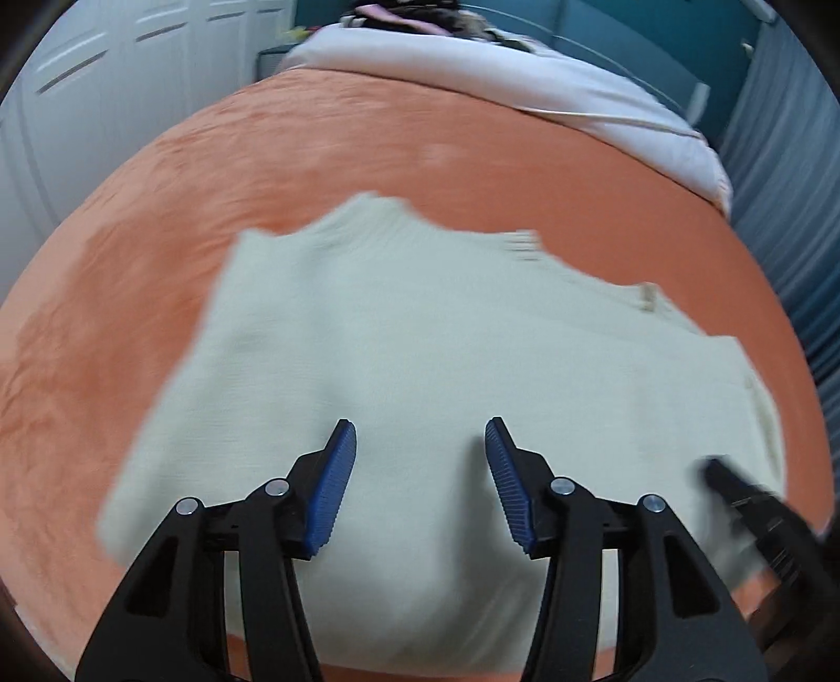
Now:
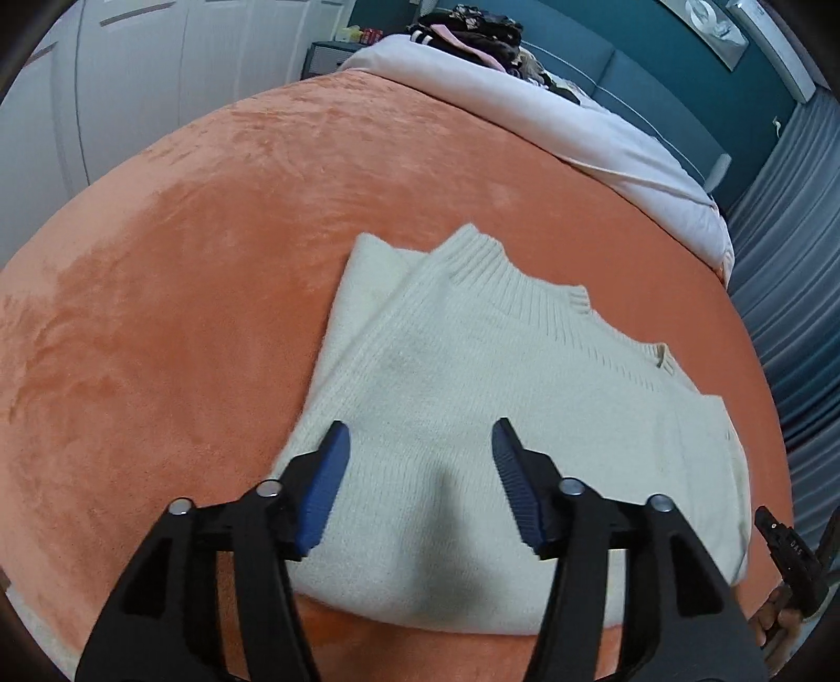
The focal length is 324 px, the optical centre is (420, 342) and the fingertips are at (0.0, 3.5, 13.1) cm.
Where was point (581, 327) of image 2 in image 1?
[530, 278]
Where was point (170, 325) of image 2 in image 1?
[89, 359]
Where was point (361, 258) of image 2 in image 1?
[236, 256]
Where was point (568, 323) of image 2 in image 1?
[510, 277]
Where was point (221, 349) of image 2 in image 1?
[123, 371]
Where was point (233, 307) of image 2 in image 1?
[134, 330]
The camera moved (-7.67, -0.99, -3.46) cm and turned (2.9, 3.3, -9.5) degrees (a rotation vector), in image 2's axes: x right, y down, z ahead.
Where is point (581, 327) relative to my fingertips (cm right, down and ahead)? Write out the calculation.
Same point in image 1: (530, 278)
Lens distortion: too large to triangulate
Depth ≈ 25.3 cm
Right of the camera ≈ 13.7 cm
Down from the camera ≈ -1.3 cm
From the fingertips = (right, down, depth) - fingertips = (13.7, -1.3, 25.3) - (0.0, 3.5, 13.1) = (13.7, -4.8, 12.2) cm
Is that point where the fingertips would close? no
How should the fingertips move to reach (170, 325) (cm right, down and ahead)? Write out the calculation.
Same point in image 1: (89, 359)
Lens distortion: too large to triangulate
Depth ≈ 14.7 cm
Right of the camera ≈ -14.6 cm
Down from the camera ≈ -1.0 cm
From the fingertips = (right, down, depth) - fingertips = (-14.6, -1.0, 14.7) - (0.0, 3.5, 13.1) = (-14.6, -4.5, 1.6) cm
Is that point where the fingertips would close? no
